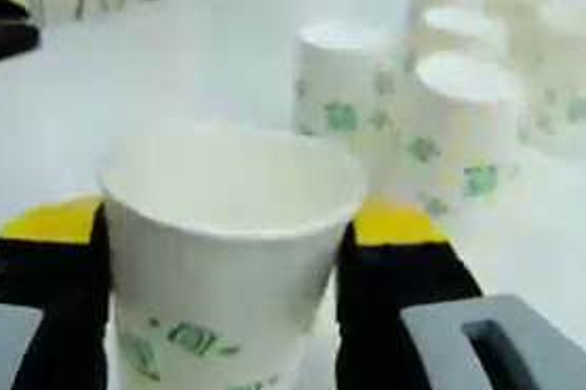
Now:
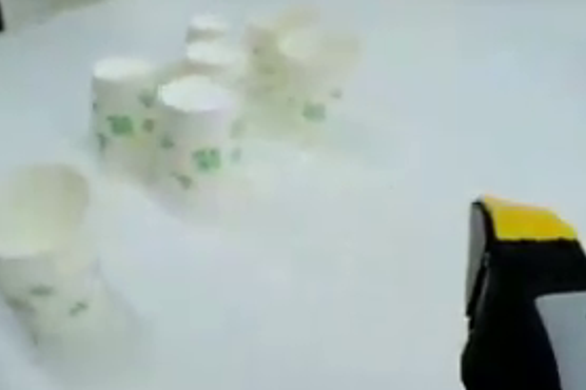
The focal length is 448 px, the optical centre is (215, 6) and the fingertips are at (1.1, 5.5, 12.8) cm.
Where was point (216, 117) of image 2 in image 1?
[500, 111]
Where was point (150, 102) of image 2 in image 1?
[387, 85]
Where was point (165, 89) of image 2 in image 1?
[422, 64]
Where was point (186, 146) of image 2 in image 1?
[456, 154]
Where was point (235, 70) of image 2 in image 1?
[493, 48]
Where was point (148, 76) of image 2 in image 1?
[382, 48]
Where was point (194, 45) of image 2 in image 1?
[432, 12]
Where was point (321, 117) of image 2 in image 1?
[585, 116]
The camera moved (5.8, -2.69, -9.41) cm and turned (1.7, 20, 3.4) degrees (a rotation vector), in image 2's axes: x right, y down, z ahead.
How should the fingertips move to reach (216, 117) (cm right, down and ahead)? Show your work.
In image 1: (500, 111)
Lens distortion: too large to triangulate
Estimated depth ≈ 26.9 cm
Right of the camera = (x - centre x) * depth / focal length = (216 - 215) * 26.9 / 448 = 0.1 cm
Down from the camera = (y - centre y) * depth / focal length = (117 - 6) * 26.9 / 448 = 6.7 cm
Offset = (right, down, depth) - fingertips = (0.1, 6.7, 26.9) - (1.1, 5.5, 12.8) = (-1.0, 1.2, 14.1) cm
Between the fingers? no
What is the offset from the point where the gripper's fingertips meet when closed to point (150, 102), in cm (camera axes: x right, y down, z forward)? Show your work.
In image 1: (387, 85)
Lens distortion: too large to triangulate
Estimated depth ≈ 32.2 cm
Right of the camera = (x - centre x) * depth / focal length = (150 - 215) * 32.2 / 448 = -4.7 cm
Down from the camera = (y - centre y) * depth / focal length = (102 - 6) * 32.2 / 448 = 6.9 cm
Offset = (right, down, depth) - fingertips = (-4.7, 6.9, 32.2) - (1.1, 5.5, 12.8) = (-5.8, 1.4, 19.4) cm
Between the fingers? no
